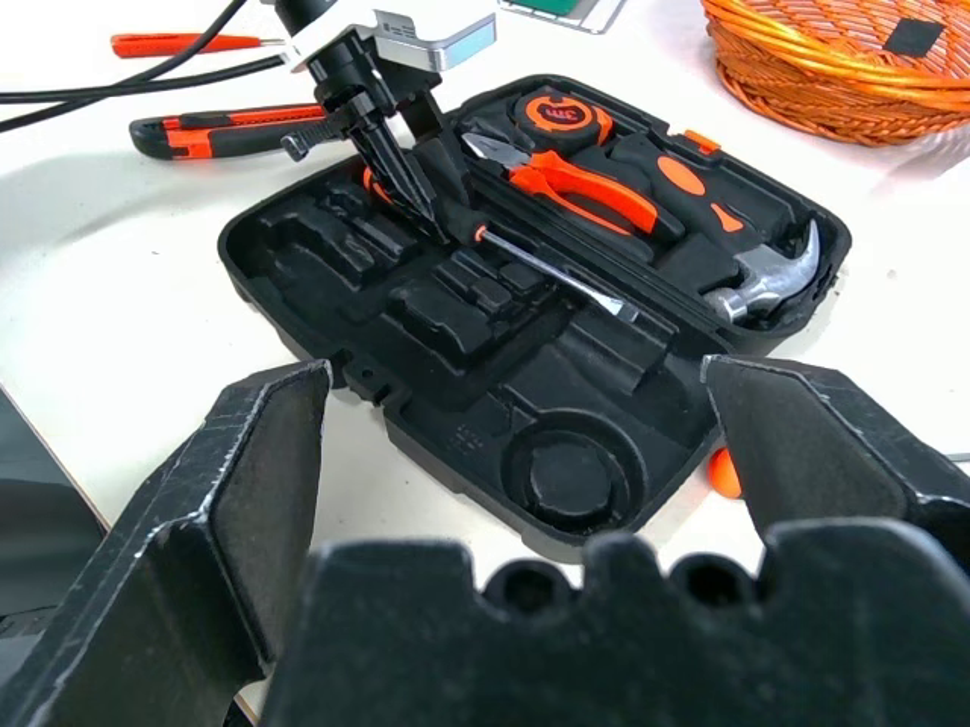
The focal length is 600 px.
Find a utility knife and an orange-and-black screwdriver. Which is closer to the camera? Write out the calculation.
Utility knife: pixel (229, 131), depth: about 39.0 cm
Orange-and-black screwdriver: pixel (550, 271), depth: about 30.5 cm
Compare the depths: 30.5 < 39.0
Closer: orange-and-black screwdriver
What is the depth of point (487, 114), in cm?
40.3
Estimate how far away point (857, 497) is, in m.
0.066
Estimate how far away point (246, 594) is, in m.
0.065
